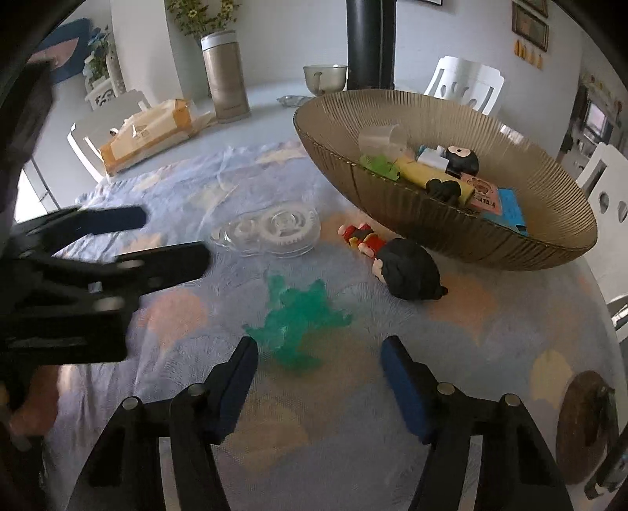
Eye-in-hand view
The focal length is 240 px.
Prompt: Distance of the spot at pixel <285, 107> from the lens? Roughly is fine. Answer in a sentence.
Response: I'd say 39 cm.

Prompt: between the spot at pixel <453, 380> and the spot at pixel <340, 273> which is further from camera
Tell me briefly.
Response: Looks like the spot at pixel <340, 273>.

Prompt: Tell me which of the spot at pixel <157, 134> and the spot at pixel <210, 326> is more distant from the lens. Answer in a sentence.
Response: I think the spot at pixel <157, 134>.

